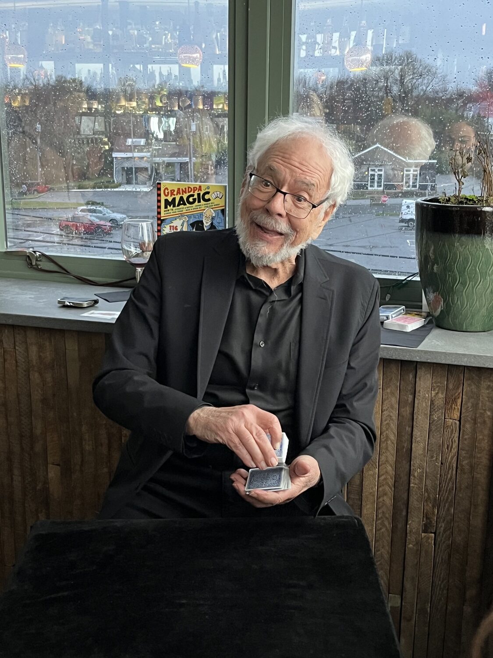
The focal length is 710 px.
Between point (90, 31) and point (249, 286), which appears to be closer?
point (249, 286)

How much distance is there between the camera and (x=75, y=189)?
2.74 meters

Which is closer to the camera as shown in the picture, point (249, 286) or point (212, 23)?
point (249, 286)

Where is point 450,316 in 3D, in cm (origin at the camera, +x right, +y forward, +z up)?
(61, 212, 4)

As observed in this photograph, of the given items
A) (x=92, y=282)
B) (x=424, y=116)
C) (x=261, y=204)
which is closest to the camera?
(x=261, y=204)

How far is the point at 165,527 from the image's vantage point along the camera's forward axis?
4.42ft

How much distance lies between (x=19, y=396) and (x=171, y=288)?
82 cm

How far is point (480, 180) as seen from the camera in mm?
2271

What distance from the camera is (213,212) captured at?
248 cm

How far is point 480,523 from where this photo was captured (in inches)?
78.7

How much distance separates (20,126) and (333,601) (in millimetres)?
2245

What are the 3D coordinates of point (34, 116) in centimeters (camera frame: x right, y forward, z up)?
(-81, 271, 81)

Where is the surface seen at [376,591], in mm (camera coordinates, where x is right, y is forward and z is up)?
(215, 1169, -432)

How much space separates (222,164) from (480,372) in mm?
1184

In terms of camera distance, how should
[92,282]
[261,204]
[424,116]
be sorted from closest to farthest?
[261,204], [424,116], [92,282]

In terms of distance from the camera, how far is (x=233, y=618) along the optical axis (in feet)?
3.51

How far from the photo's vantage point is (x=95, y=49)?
2.58m

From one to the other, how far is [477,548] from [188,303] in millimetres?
1079

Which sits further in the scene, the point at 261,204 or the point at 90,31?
the point at 90,31

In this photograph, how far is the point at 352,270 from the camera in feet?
6.29

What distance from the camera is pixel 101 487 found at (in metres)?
2.34

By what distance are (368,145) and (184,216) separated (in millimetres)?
675

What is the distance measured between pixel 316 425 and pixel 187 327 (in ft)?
1.36
